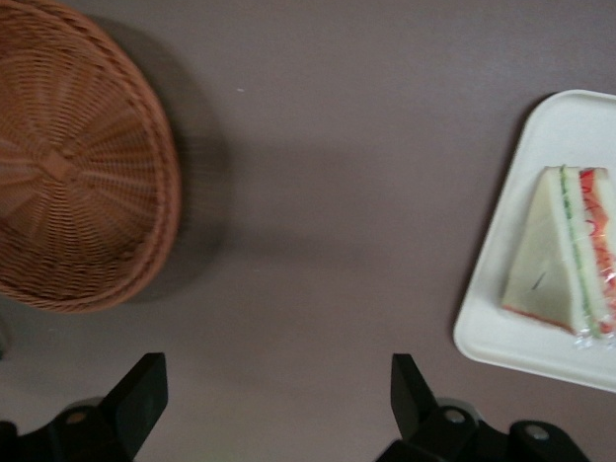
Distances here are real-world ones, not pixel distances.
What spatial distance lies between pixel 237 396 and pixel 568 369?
1.205 feet

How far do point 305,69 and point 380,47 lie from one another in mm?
67

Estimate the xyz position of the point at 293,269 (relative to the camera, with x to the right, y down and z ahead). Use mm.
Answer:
(-15, 41, 401)

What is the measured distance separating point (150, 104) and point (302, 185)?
0.488 feet

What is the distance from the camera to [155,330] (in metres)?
0.453

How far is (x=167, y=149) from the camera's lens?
1.057 feet

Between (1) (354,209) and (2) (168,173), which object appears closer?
(2) (168,173)

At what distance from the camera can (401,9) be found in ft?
1.035

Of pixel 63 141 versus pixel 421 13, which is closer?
pixel 421 13

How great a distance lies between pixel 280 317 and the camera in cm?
42.2

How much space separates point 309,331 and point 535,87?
12.40 inches

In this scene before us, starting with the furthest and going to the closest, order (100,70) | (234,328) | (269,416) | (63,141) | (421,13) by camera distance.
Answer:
(269,416) → (234,328) → (63,141) → (100,70) → (421,13)

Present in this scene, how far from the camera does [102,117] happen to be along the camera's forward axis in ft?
1.190

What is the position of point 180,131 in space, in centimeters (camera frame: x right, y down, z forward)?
(-12.4, -9.6, 37.3)

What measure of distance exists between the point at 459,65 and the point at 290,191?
0.602ft

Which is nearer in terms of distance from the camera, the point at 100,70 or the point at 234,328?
the point at 100,70

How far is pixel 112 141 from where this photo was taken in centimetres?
36.8

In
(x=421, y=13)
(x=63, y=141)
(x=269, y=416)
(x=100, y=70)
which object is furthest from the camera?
(x=269, y=416)

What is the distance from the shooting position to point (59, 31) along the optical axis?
0.316 meters

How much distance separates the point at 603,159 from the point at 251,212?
31.9cm

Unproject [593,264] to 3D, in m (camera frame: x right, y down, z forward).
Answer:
(0.213, 0.025, 0.282)

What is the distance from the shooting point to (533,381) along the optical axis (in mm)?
399

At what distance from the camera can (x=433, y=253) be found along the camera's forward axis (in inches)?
14.71
